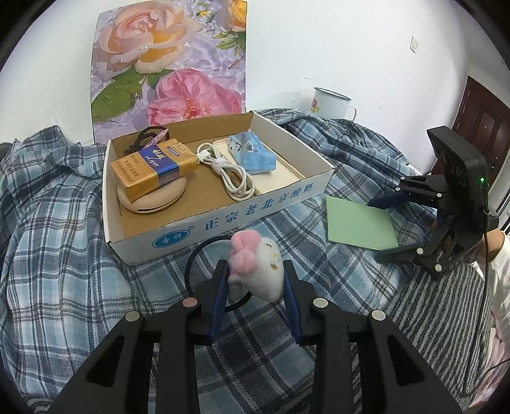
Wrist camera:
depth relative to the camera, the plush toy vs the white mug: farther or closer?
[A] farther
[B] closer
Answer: B
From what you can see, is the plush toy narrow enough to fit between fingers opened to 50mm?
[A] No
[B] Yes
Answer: B
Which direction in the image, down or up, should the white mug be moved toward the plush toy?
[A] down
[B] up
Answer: A
